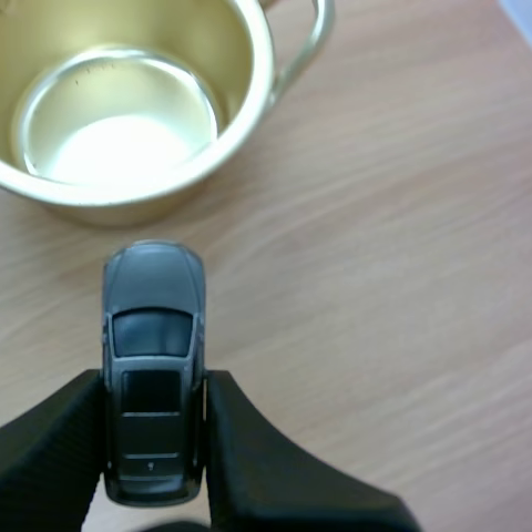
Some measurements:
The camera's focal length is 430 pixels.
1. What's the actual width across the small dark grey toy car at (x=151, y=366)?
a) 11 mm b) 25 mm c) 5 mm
b)
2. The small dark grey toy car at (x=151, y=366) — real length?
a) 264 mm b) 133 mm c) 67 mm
c)
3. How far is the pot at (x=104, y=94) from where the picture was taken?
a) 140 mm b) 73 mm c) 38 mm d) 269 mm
d)
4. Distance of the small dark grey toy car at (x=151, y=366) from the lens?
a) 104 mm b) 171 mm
a)
